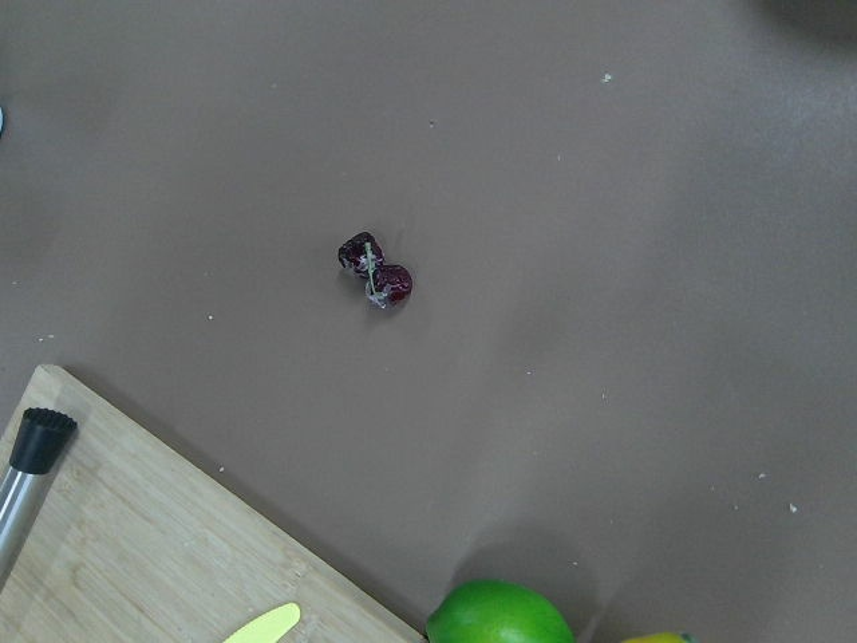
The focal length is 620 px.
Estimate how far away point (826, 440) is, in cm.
29.6
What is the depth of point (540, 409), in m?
0.34
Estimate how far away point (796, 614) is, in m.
0.29
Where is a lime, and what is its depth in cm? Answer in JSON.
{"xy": [484, 610], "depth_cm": 29.1}
